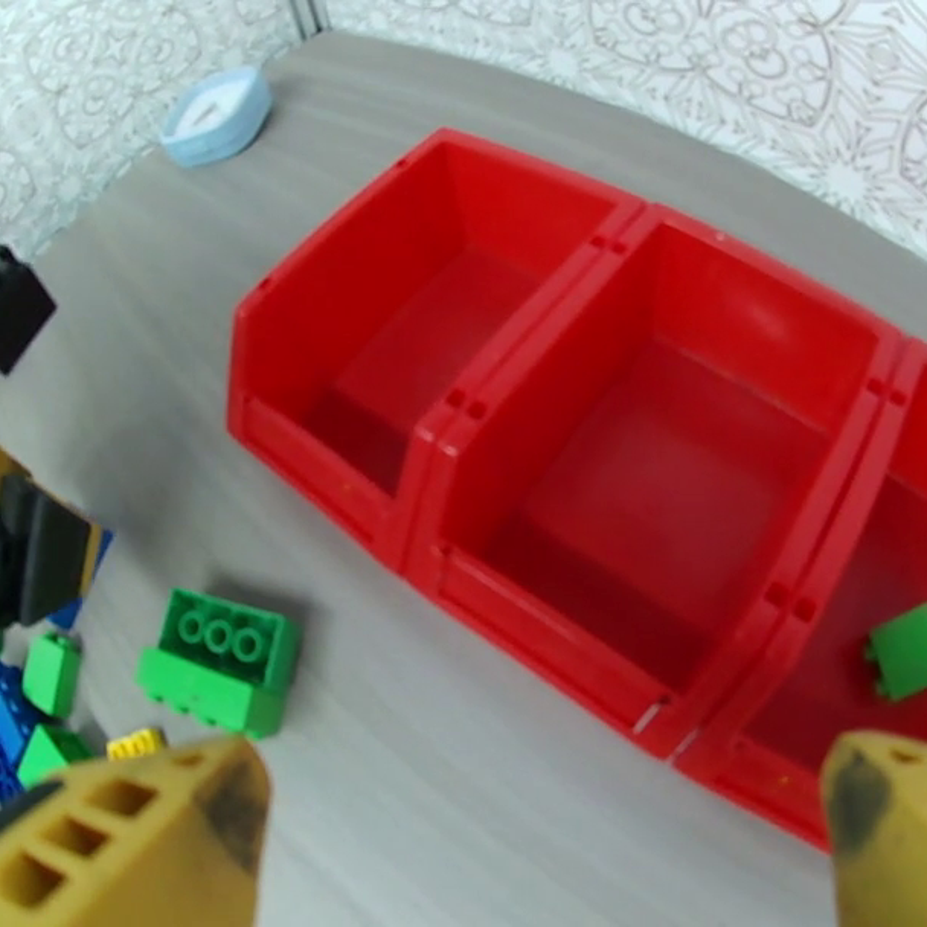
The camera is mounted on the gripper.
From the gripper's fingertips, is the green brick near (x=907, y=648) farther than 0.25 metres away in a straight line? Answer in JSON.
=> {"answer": false}
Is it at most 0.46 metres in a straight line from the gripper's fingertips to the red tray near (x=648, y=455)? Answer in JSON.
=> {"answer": true}
